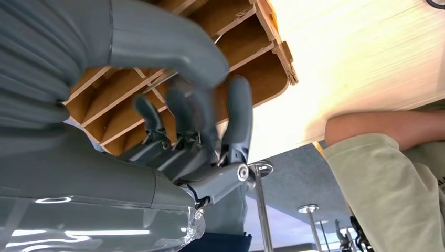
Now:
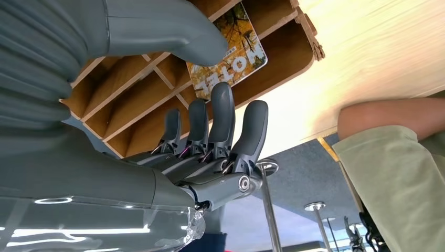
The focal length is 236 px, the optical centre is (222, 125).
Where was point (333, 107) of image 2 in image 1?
[323, 116]
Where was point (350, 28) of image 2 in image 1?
[334, 46]
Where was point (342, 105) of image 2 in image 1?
[329, 115]
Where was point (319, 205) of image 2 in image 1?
[312, 207]
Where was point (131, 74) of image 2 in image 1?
[128, 88]
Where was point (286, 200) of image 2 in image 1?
[280, 201]
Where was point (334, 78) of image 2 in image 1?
[320, 90]
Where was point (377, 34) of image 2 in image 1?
[359, 53]
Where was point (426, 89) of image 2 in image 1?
[407, 103]
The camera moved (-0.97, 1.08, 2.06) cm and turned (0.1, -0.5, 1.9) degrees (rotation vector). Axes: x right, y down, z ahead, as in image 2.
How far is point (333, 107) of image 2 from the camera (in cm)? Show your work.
In image 1: (323, 116)
Lens distortion: small
Without the rotation = (323, 116) rotated by (-0.1, 0.5, -1.9) degrees = (325, 113)
Parallax in x = 325 - 333 = -8 px, too small to triangulate
Depth ~ 40.8 cm
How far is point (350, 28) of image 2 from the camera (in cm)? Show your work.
In image 1: (334, 46)
Lens distortion: small
Without the rotation = (334, 46) rotated by (-0.1, 0.5, -1.9) degrees = (334, 42)
Parallax in x = 334 - 350 = -16 px
Pixels from centre = 334 - 222 = 112 px
Depth = (focal length * move right - pixels from centre * move ahead) / parallax = (236 * (-0.97) - 112 * 2.06) / (-16) = (-228.92 - 230.72) / (-16) = -459.64 / (-16) = 28.7 cm
